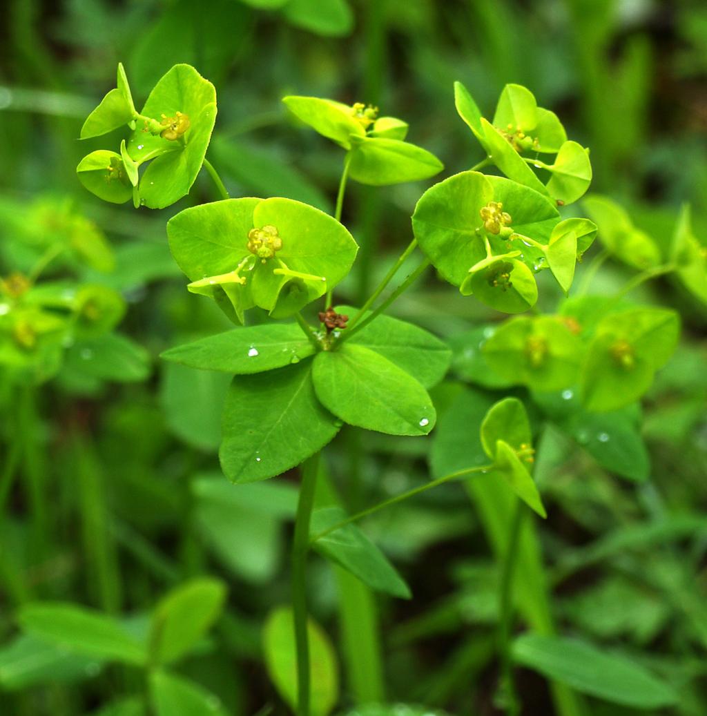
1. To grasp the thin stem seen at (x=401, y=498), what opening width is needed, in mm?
roughly 1 mm
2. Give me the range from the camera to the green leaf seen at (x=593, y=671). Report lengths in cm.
Looks like 31.2 cm.
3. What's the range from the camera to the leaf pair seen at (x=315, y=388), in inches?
9.2 in.
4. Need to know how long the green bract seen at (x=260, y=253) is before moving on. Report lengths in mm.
It's about 30 mm long.
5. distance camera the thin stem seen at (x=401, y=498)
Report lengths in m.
It's 0.242 m away.
